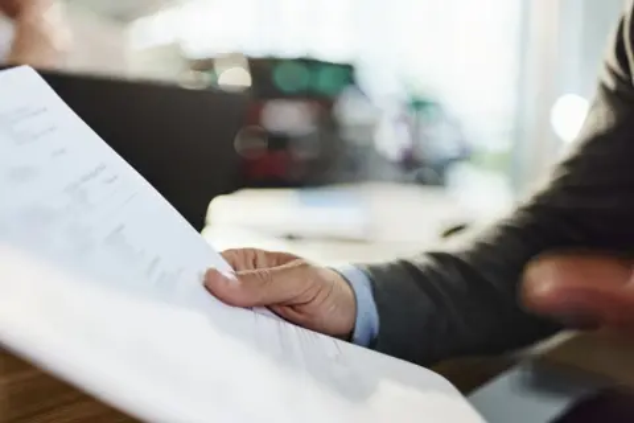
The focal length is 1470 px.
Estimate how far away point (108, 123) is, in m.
1.301
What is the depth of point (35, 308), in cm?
87.3
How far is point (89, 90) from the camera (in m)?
1.279
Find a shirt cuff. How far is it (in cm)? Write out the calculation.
Location: (362, 306)
Endpoints: (353, 266), (370, 344)
Apparent span = sqrt((370 - 353)^2 + (344 - 266)^2) = 80 px
Actual span: about 7.5 cm
Depth = focal length * actual span / apparent span = 1470 * 7.5 / 80 = 137.8 cm
